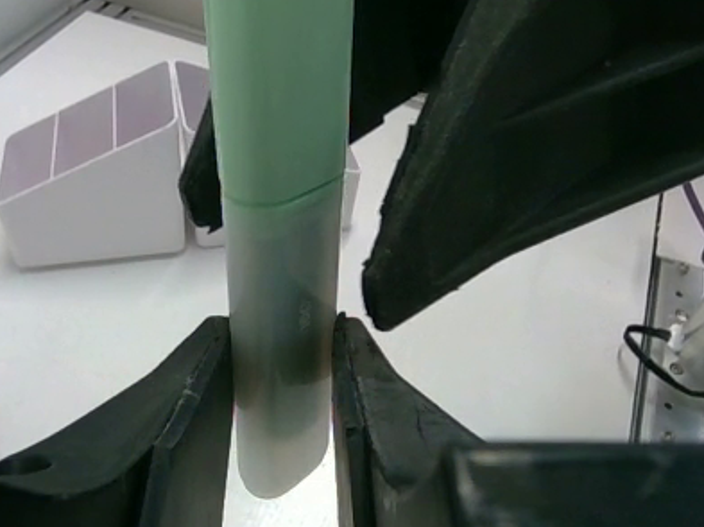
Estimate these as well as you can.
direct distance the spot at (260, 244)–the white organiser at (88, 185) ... 0.444 metres
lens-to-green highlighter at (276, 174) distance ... 0.108 metres
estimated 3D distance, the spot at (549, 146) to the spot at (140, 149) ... 0.432 metres
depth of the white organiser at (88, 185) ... 0.516 metres
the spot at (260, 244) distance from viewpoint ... 0.115 metres
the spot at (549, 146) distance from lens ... 0.119 metres
